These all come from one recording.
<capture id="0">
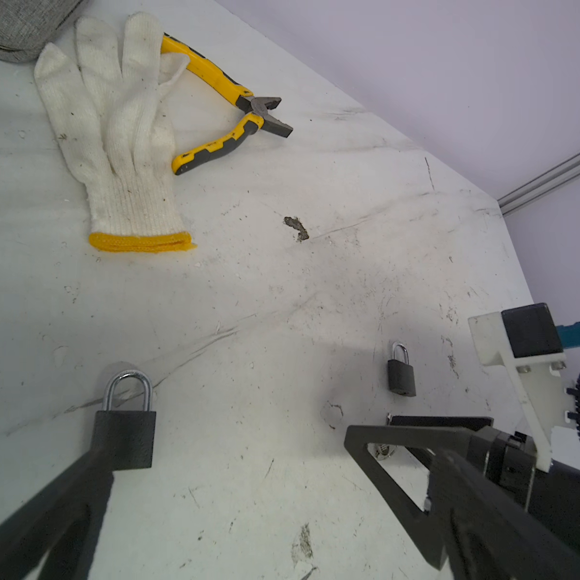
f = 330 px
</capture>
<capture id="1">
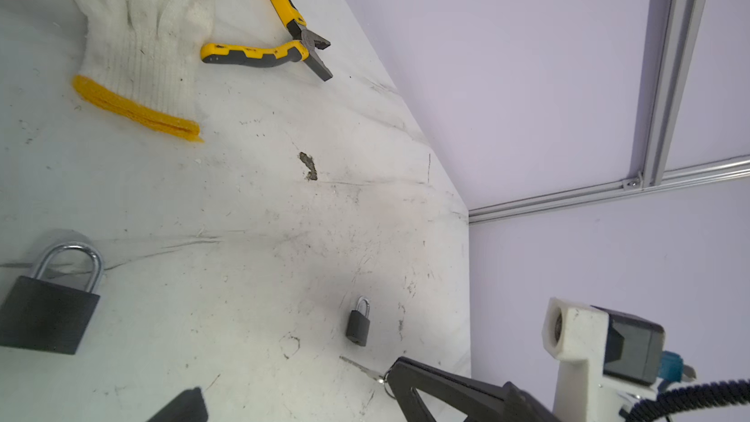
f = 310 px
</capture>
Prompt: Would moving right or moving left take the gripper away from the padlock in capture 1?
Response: right

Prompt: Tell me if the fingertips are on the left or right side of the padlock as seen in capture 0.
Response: left

